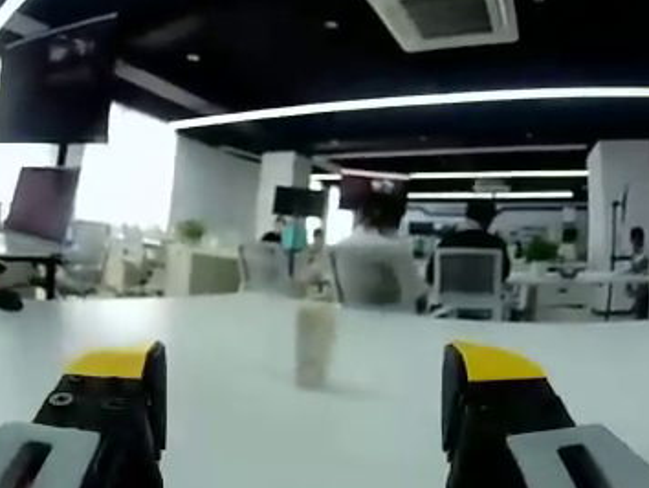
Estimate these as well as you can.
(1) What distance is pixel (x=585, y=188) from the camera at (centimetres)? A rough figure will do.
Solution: Approx. 470 centimetres
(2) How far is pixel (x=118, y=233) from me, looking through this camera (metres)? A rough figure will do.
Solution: Approx. 4.21 metres
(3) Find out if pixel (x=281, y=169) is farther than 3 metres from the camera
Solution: Yes
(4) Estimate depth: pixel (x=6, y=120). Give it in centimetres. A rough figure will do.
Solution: Approx. 95 centimetres
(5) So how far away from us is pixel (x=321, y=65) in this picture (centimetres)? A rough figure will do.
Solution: Approx. 365 centimetres
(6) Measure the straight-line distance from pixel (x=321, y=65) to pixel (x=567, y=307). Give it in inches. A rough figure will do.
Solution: Approx. 130 inches
